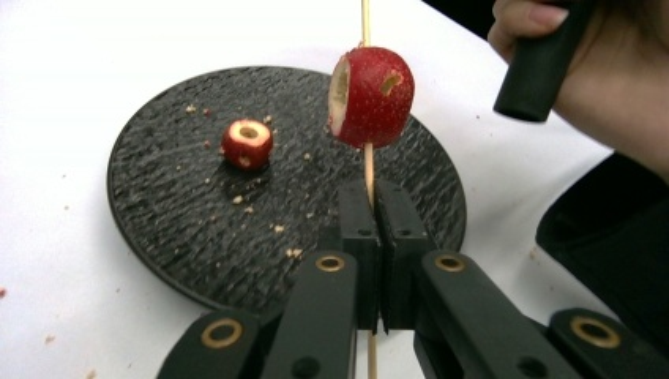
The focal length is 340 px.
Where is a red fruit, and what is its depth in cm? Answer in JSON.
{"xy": [370, 97], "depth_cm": 9.2}
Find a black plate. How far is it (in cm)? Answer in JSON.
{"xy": [212, 245], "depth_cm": 16.5}
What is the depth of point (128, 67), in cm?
26.9
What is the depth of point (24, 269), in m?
0.154
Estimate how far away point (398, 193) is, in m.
0.097
